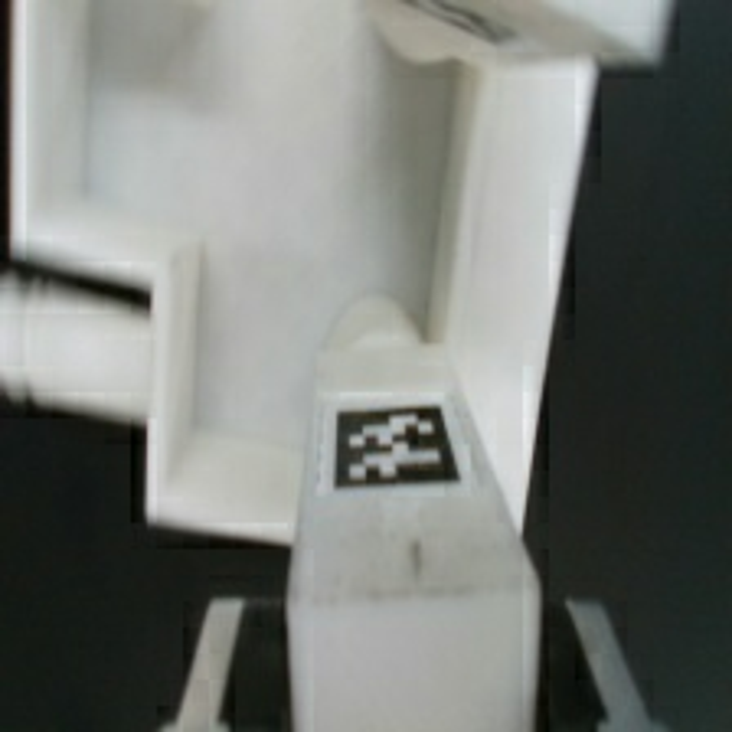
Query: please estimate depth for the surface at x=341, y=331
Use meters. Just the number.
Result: 0.145
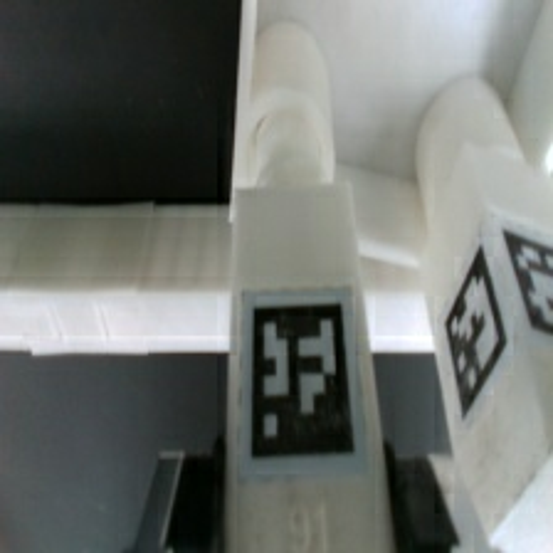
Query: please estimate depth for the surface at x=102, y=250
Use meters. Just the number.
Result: 0.162
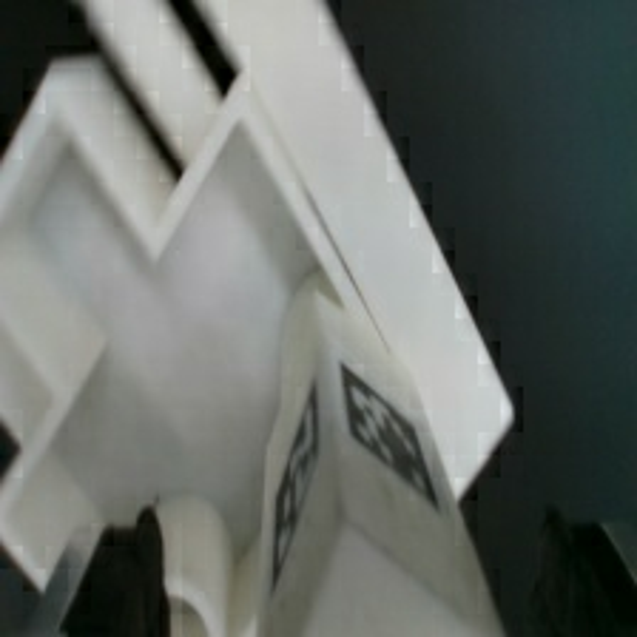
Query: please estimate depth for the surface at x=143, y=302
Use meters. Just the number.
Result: 0.144
